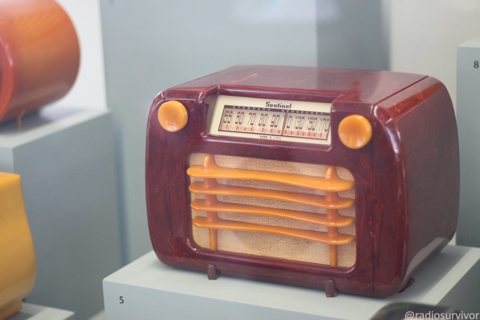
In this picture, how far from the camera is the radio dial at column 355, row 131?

~926 millimeters.

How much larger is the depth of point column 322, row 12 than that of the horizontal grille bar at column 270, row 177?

~265 millimeters.

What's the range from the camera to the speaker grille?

~1002 millimeters.

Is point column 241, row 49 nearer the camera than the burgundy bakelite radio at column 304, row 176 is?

No.

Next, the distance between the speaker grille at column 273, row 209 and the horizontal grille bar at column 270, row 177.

~37 millimeters.

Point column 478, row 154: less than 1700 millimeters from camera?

Yes.

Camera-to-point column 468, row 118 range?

~1107 millimeters.

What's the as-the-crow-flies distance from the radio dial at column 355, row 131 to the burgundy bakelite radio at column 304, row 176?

~76 millimeters.

